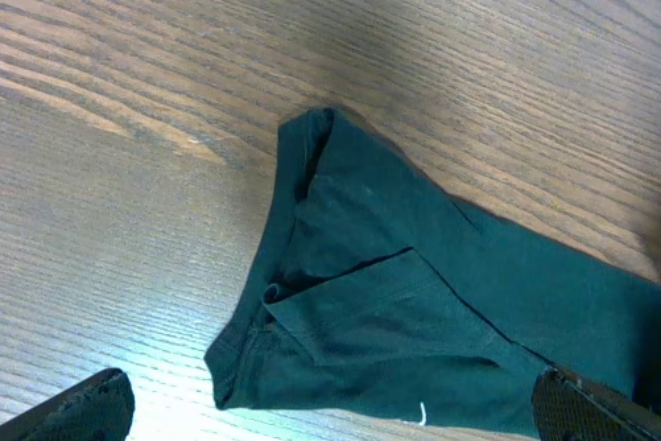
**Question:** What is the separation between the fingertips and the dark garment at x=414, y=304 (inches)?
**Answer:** The fingertips are 8.1 inches from the dark garment at x=414, y=304.

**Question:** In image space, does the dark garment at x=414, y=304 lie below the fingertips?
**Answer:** No.

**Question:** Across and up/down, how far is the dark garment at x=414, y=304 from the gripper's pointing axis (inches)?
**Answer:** The alignment correction needed for the dark garment at x=414, y=304 in the gripper's frame is 2.2 inches to the right and 3.8 inches down.

